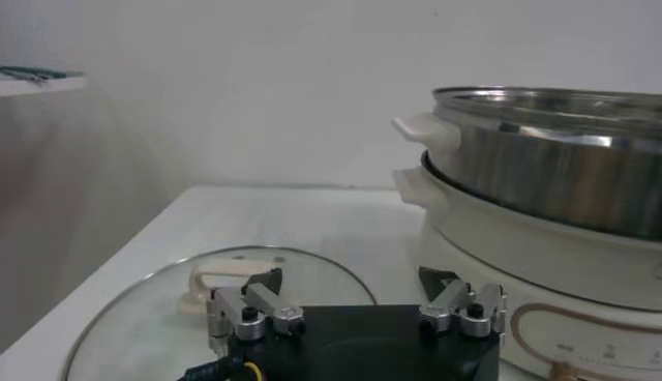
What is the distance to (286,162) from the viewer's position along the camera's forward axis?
26.40 inches

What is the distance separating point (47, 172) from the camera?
67.4cm

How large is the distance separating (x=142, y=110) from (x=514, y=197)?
0.65 m

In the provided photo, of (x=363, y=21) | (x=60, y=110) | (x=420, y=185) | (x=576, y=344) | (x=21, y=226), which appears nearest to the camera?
(x=576, y=344)

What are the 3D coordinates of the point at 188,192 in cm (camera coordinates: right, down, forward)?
(-27.8, -0.3, 64.9)

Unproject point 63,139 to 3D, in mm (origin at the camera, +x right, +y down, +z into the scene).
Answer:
(-524, -105, 650)

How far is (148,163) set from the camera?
0.67 metres

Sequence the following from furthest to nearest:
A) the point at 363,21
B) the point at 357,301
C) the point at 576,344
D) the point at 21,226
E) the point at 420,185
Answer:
the point at 21,226 → the point at 363,21 → the point at 357,301 → the point at 420,185 → the point at 576,344

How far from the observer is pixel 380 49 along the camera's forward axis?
594 millimetres

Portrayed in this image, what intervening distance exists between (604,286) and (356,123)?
1.565 ft

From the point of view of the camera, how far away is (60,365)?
0.29m

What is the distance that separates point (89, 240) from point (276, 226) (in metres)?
0.49

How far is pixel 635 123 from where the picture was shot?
7.66 inches

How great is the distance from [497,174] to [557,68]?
0.49 metres

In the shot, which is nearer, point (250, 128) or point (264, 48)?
point (264, 48)

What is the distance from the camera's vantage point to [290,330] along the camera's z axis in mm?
155

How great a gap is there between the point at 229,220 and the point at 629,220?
1.608ft

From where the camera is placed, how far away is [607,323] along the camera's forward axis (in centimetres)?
23.9

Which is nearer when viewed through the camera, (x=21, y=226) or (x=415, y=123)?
(x=415, y=123)

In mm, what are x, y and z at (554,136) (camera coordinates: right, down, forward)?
(143, -37, 218)

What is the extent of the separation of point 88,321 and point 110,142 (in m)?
0.43

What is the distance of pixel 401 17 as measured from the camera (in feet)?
1.88
